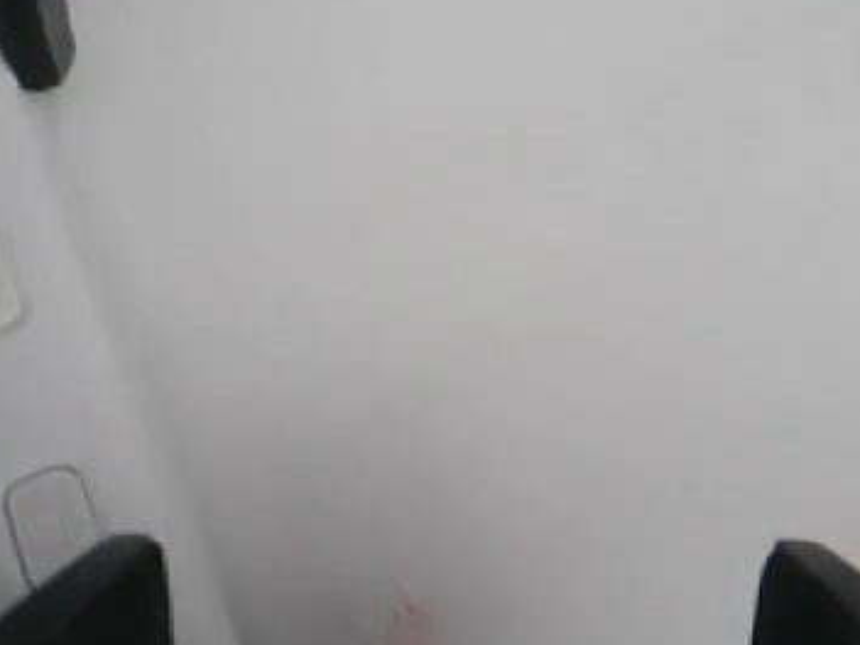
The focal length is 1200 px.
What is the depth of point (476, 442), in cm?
20.7
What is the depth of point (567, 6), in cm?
23.6
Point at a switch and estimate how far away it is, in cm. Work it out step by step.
Pixel: (52, 523)
Edges: (12, 538), (92, 509)
Size in the image = √((92 − 12)² + (538 − 509)²) = 85 px
Physical size ≈ 1.2 cm
Depth = focal length × physical size / size in the image = 1200 × 1.2 / 85 = 16.9 cm
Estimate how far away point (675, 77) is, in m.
0.230
